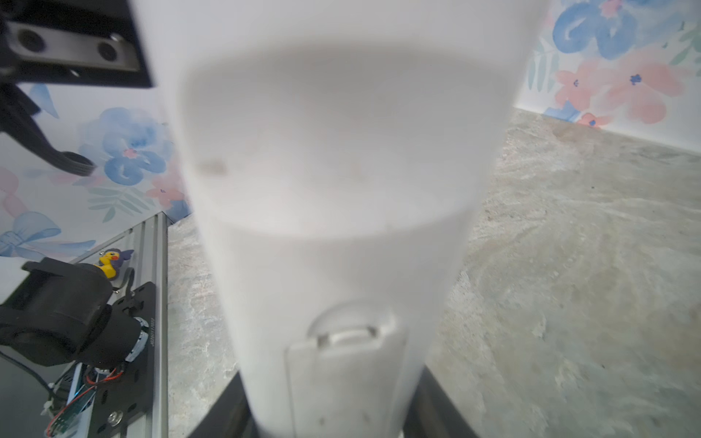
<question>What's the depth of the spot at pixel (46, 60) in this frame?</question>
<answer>Its depth is about 8.4 centimetres.</answer>
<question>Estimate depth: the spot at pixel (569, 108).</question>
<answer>42.8 centimetres.</answer>
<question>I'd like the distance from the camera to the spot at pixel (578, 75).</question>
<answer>Around 39.8 centimetres.</answer>
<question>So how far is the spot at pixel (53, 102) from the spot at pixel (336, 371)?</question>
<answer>Best guess: 63.2 centimetres.</answer>
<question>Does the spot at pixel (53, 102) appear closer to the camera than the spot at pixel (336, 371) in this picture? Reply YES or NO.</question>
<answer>NO.</answer>
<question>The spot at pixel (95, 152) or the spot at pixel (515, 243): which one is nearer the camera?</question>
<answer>Should be the spot at pixel (515, 243).</answer>
